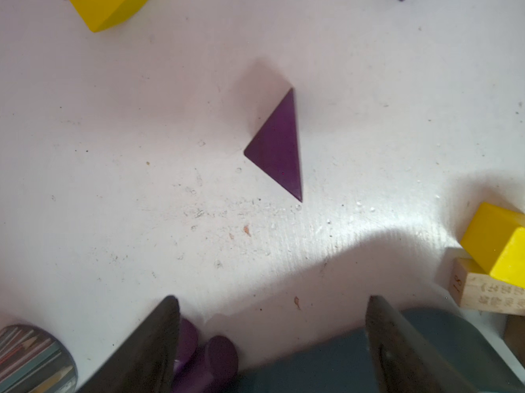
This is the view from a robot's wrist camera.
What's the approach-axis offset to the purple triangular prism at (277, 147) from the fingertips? 6.4 centimeters.
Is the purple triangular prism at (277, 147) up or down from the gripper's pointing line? Up.
